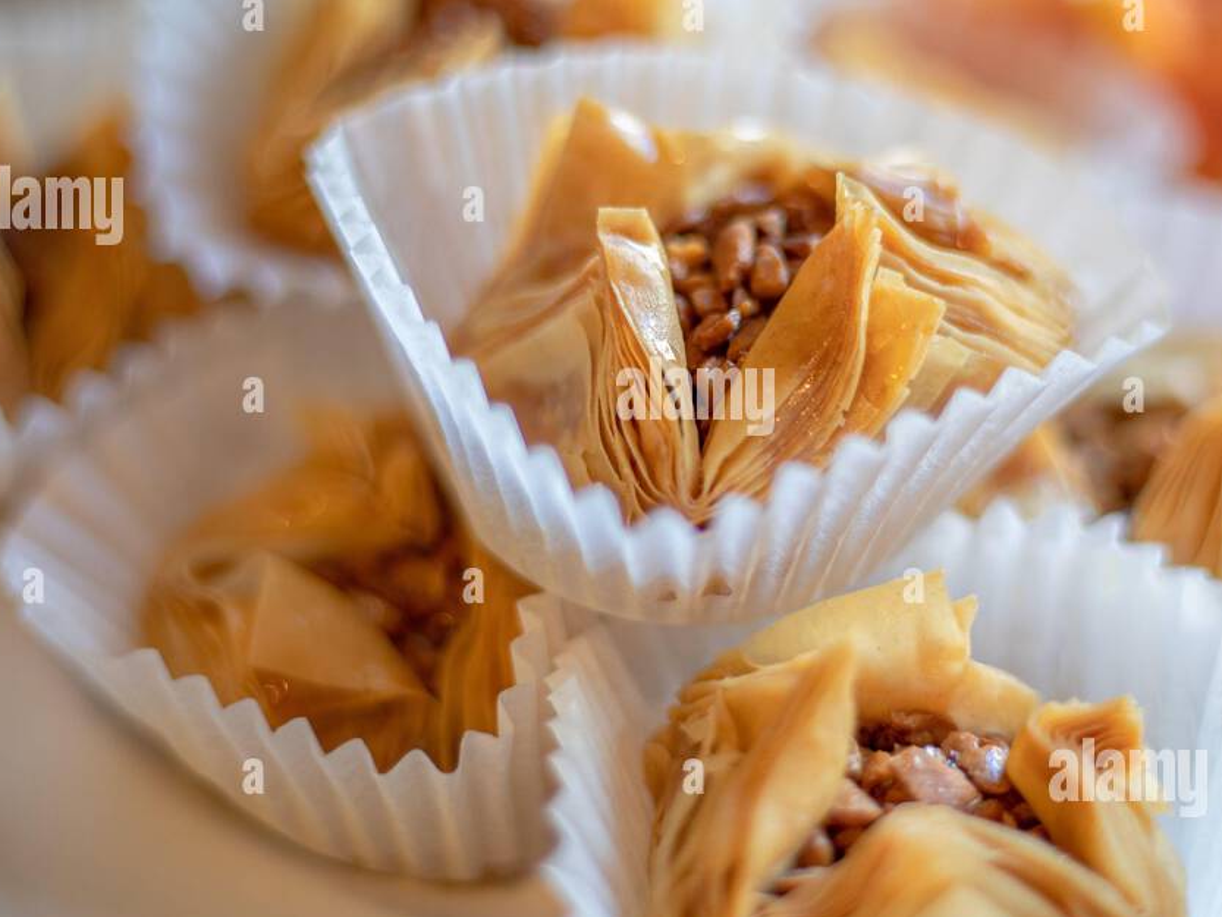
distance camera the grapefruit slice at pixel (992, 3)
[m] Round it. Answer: 0.34 meters
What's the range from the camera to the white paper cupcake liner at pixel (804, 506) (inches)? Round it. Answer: 9 inches
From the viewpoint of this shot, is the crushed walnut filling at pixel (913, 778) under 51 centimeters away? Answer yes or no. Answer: Yes
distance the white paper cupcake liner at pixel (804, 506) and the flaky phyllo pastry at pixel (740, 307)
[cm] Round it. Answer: 2 centimeters
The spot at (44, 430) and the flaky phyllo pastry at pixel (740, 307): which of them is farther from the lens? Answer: The spot at (44, 430)
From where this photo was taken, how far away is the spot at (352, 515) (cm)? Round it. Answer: 26 centimeters
